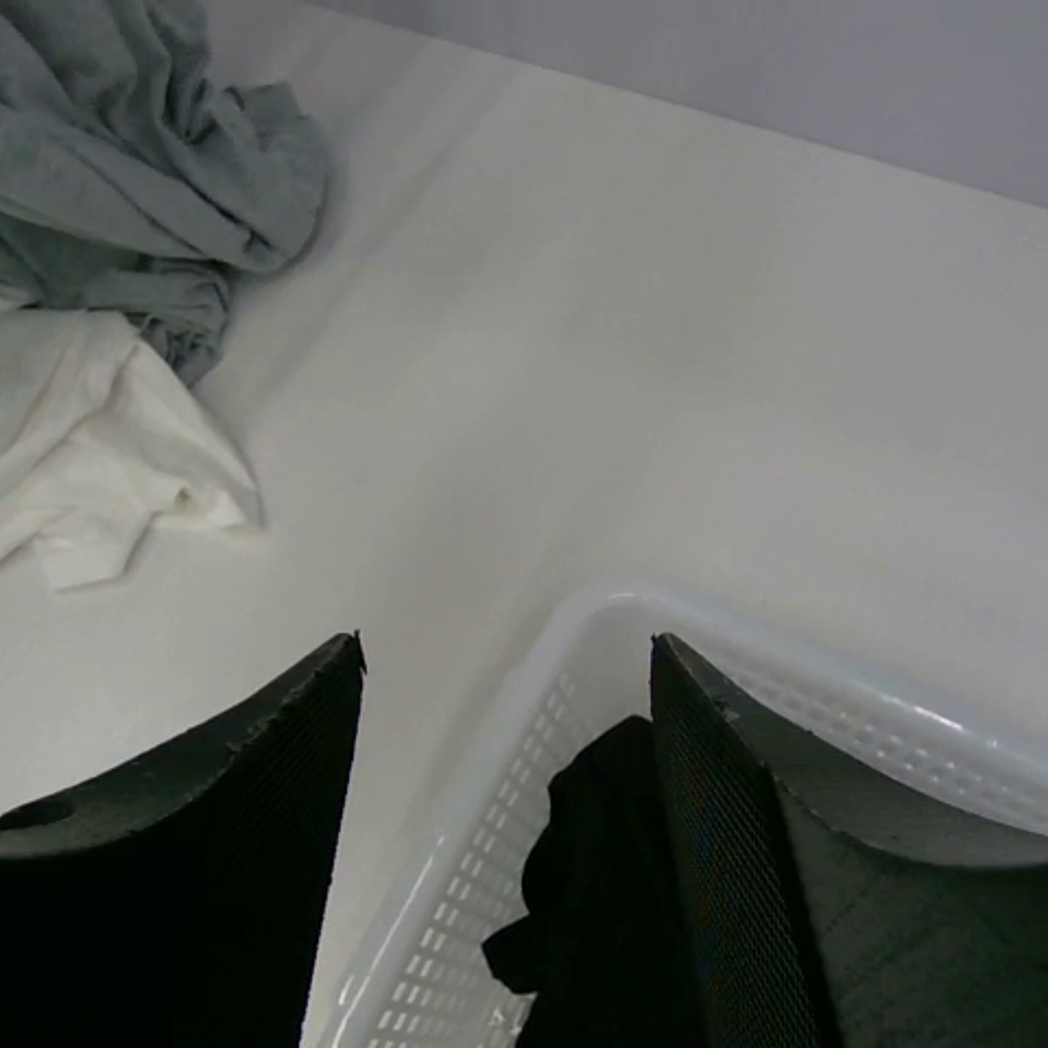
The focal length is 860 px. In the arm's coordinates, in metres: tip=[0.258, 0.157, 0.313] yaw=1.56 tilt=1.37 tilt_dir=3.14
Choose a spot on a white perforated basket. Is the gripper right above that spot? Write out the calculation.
White perforated basket: at (418, 992)
Where the gripper would land: (539, 859)
Offset right in the image ≈ -0.046 m
Offset up in the image ≈ -0.053 m
Image right, in the arm's axes = (cos(yaw), sin(yaw)) = (cos(1.56), sin(1.56)) = (0.011, 1.000)
Image up, in the arm's axes = (-sin(yaw), cos(yaw)) = (-1.000, 0.011)
Move = offset right × image right + offset up × image up = -0.046 × (0.011, 1.000) + (-0.053) × (-1.000, 0.011) = (0.052, -0.047) m
Goal = tip + move = (0.258, 0.157) + (0.052, -0.047) = (0.310, 0.110) m
Distance to move = √(0.052² + (-0.047)²) = 0.070 m
Lined up (within 0.02 m)? 0.070 ≥ 0.02, so no
